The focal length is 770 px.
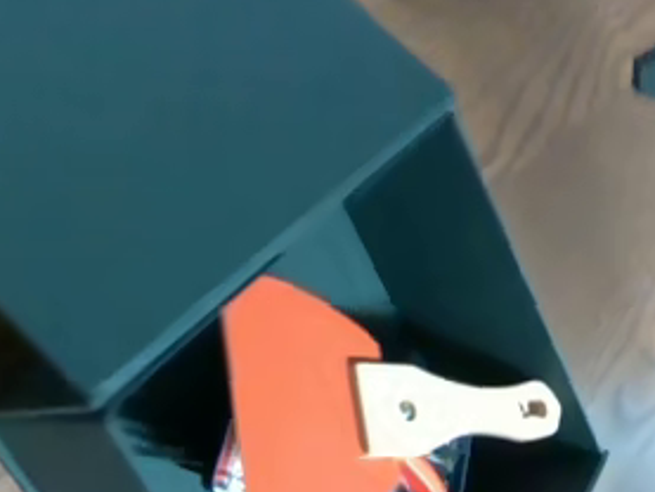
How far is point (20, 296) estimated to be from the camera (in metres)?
0.185

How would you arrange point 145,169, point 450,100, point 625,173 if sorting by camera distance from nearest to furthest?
1. point 145,169
2. point 450,100
3. point 625,173

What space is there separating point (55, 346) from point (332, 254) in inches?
7.79

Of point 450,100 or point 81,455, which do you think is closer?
point 81,455

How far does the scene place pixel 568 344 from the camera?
525mm

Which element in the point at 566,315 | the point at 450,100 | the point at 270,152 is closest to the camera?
the point at 270,152

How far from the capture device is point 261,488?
23.3 cm

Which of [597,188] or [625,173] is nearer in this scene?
[597,188]

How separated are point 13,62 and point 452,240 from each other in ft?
0.646

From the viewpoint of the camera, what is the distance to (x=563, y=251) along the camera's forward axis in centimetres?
54.5

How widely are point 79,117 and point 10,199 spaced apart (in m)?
0.037

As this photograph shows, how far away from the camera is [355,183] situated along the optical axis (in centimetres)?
25.9

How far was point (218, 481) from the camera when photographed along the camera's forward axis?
0.267 m

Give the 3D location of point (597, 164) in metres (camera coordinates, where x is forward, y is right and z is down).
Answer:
(0.611, 0.210, -0.063)

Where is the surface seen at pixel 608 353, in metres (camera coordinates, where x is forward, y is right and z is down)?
(0.564, 0.204, 0.079)

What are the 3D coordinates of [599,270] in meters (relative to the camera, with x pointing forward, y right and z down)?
(0.579, 0.202, 0.019)

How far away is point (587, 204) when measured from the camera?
1.924ft

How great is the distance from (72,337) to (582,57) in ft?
1.792

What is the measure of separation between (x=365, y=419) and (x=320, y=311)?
0.139 feet

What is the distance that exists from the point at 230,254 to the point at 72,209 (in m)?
0.045

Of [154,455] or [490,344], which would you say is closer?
[154,455]

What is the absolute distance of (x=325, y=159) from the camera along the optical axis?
0.258 meters

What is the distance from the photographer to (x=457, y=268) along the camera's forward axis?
0.350m
